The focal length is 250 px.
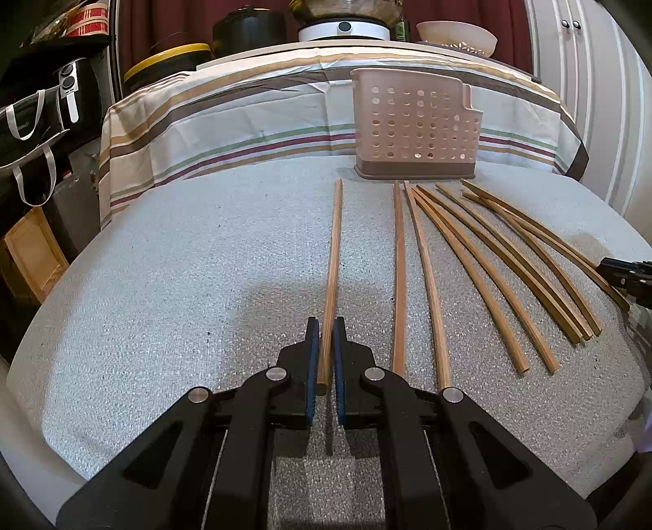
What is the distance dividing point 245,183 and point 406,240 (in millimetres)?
234

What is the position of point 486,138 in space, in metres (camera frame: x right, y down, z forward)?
(0.360, -0.285, 0.428)

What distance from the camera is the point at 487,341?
0.116m

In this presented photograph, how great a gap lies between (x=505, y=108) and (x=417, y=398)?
0.630 m

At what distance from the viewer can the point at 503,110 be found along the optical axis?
380 millimetres

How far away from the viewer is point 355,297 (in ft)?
0.496

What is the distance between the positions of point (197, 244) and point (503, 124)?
0.637 metres

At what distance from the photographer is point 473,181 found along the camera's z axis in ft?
0.974

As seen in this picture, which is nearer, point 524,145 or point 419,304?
point 419,304

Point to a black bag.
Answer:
(29,126)

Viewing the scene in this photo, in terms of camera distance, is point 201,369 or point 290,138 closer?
point 201,369

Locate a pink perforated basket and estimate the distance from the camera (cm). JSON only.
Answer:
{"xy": [414, 126], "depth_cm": 26.3}

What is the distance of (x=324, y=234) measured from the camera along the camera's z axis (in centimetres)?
20.7

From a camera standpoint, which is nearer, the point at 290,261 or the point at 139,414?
the point at 139,414

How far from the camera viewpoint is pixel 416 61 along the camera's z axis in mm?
348

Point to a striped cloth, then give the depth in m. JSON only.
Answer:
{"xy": [245, 122], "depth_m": 0.431}

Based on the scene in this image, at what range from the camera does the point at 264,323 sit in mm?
140

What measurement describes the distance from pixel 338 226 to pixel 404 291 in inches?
3.54

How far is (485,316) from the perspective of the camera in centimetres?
12.9

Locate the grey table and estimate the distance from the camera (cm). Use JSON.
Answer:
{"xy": [183, 285], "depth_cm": 16.8}

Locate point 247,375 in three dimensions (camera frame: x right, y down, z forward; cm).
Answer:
(-3.9, 5.6, 11.3)
